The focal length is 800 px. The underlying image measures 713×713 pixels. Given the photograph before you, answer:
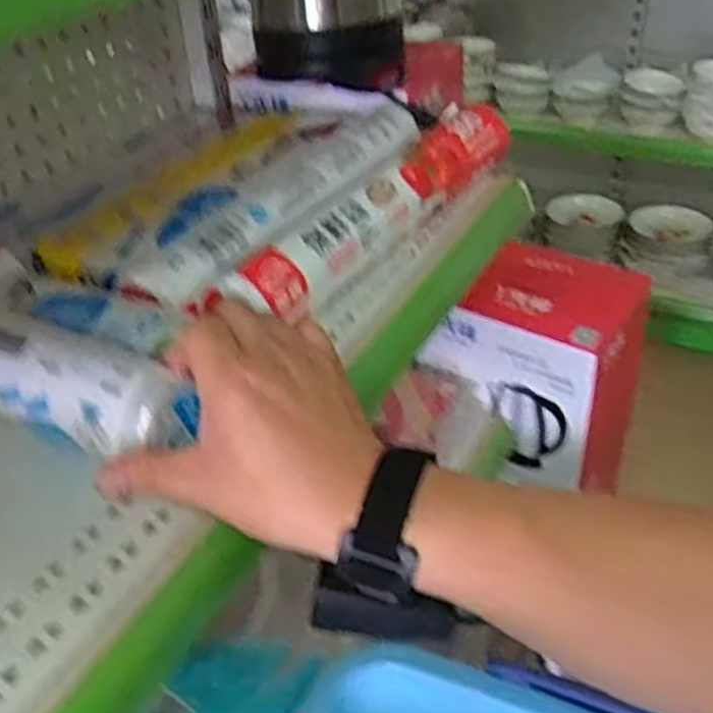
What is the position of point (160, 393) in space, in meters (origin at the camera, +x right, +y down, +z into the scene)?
(-0.099, 0.019, 0.400)

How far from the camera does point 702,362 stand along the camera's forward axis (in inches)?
64.03

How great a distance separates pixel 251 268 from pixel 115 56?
0.35 metres

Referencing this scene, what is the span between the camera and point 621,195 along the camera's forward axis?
201.0 cm

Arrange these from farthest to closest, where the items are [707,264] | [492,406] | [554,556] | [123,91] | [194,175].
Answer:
1. [707,264]
2. [492,406]
3. [123,91]
4. [194,175]
5. [554,556]

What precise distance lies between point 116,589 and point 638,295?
1.987 feet

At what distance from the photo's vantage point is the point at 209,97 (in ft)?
2.67

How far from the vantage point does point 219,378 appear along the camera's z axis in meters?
0.37

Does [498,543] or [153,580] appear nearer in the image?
[498,543]

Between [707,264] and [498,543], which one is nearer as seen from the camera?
[498,543]

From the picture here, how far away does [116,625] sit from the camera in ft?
1.23

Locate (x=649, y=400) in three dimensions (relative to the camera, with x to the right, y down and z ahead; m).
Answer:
(0.611, 0.091, 1.691)

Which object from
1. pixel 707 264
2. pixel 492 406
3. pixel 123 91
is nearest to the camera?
pixel 123 91

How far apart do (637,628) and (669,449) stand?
4.896 ft

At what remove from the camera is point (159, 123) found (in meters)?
0.77

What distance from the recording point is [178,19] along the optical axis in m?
0.76

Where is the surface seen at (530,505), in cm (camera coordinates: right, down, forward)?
(7.9, 6.8, 37.0)

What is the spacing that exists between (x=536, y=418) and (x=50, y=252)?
0.50 meters

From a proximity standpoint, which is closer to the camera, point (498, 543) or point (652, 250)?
point (498, 543)

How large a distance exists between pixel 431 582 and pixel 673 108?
4.539ft

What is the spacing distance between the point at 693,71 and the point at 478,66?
0.41 m

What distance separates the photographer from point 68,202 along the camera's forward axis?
70.2cm

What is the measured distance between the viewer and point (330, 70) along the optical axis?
758 millimetres
